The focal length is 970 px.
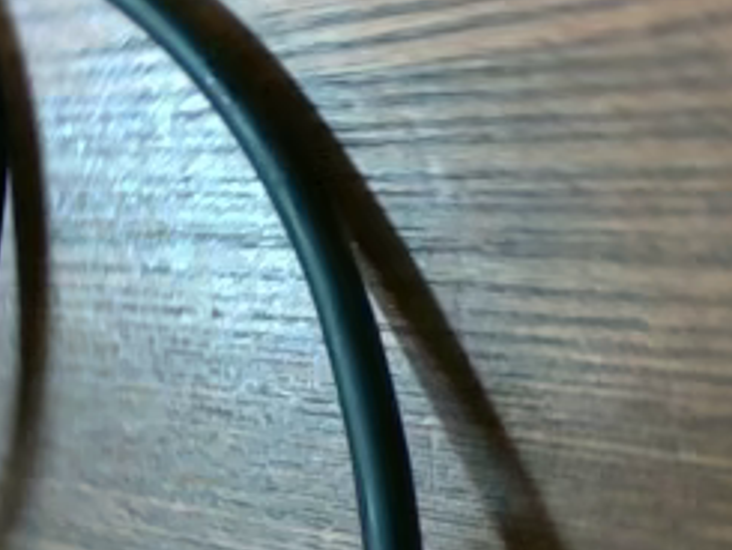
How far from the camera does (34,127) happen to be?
129 mm

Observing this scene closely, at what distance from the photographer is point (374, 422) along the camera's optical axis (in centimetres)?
9.3

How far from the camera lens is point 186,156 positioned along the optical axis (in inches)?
4.60

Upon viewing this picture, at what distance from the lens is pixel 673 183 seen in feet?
0.292

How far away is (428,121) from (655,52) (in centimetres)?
2.4

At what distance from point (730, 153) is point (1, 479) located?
0.336 feet

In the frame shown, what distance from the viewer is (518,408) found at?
0.316 ft

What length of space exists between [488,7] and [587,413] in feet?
0.136

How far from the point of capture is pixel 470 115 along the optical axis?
0.099 m

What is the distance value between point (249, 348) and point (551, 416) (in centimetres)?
3.7

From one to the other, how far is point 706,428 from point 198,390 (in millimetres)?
59

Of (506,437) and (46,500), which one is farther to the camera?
(46,500)

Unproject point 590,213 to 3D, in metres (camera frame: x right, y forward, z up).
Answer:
(0.022, 0.093, 0.006)

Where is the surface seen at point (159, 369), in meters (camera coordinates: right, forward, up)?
(-0.025, 0.119, -0.012)

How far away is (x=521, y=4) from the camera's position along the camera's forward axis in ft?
0.317

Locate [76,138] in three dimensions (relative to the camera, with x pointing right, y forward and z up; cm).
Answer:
(-3.7, 12.6, 1.7)

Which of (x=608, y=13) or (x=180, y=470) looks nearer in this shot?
(x=608, y=13)

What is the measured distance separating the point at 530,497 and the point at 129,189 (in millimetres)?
62

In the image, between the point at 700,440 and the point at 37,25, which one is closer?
the point at 700,440

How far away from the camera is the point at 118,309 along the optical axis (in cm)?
12.2

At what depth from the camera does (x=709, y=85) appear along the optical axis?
0.088 m
